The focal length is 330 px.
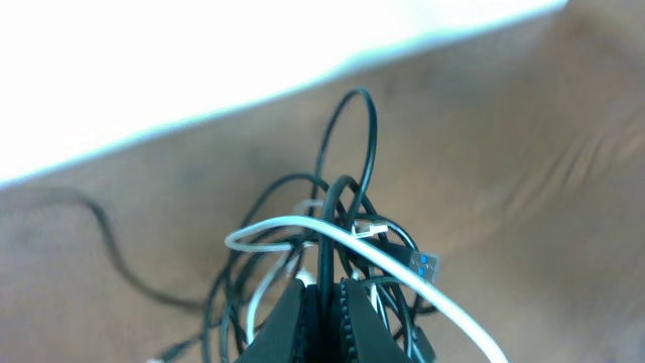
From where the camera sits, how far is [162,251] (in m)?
0.386

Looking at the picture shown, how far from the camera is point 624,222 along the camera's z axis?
46.2cm

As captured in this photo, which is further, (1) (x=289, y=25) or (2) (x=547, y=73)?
(2) (x=547, y=73)

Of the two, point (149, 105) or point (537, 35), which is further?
point (537, 35)

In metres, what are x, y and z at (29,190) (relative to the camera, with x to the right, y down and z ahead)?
(-0.372, 0.011, 0.408)

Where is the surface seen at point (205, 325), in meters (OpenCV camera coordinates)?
(-0.127, 0.153, 0.347)

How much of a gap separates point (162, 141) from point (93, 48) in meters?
0.140

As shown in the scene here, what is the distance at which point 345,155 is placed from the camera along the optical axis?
47.6 cm

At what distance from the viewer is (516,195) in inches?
18.46

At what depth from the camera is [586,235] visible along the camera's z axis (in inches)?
17.58

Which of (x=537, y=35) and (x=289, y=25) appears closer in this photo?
(x=289, y=25)

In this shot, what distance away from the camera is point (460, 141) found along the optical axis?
508 mm

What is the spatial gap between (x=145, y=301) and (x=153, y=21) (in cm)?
31.1

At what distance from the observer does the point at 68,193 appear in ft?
1.349

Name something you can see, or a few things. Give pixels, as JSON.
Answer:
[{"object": "white cord", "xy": [308, 222]}, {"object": "upright black cord", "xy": [330, 242]}, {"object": "small blue-tipped plug", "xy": [423, 266]}]

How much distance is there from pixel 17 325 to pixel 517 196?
0.623 meters

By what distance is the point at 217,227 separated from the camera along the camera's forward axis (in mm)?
407

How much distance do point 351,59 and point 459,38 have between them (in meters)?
0.233
